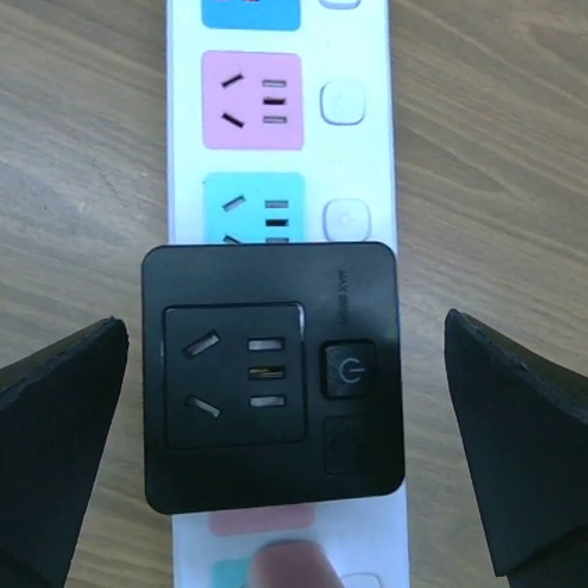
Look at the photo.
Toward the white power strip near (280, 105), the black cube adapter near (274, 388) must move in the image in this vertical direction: up.
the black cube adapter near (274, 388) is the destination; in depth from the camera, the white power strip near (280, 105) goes closer
